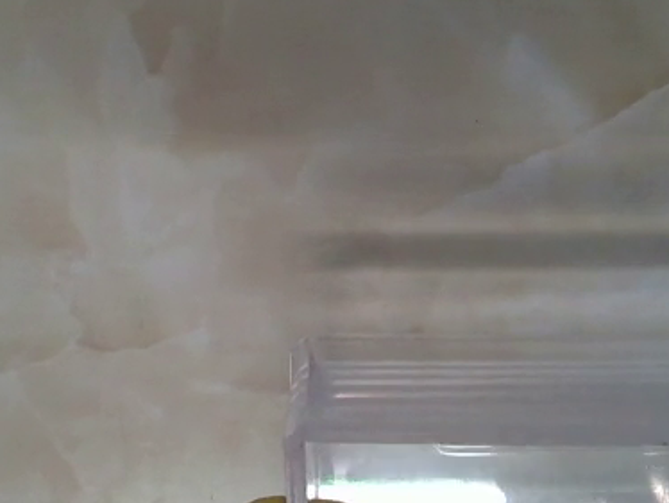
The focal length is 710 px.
Prompt: Could you estimate how far the point at [449, 136] is from the camera?
Response: roughly 6.0 in

Prompt: Estimate how far from the lens the point at [392, 201] is.
Response: roughly 6.1 in

Prompt: 3 in — is the point at [136, 332] closer than that to the camera? Write 1 for yes and 0 for no.
Response: 0

